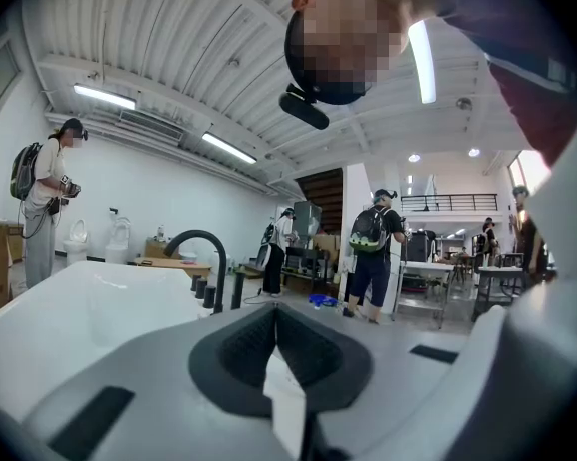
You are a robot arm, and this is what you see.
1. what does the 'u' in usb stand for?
universal
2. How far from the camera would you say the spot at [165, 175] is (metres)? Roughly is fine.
2.5 m
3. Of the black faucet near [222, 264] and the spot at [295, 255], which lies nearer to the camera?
The black faucet near [222, 264]
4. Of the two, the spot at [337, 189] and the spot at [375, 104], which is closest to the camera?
The spot at [375, 104]
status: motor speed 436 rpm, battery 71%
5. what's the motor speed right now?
436 rpm
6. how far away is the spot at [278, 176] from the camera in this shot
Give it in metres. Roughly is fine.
4.0 m
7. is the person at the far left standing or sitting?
they're standing.
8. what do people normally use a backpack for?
it's for carrying your things around on your back.
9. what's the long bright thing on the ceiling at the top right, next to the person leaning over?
a ceiling light
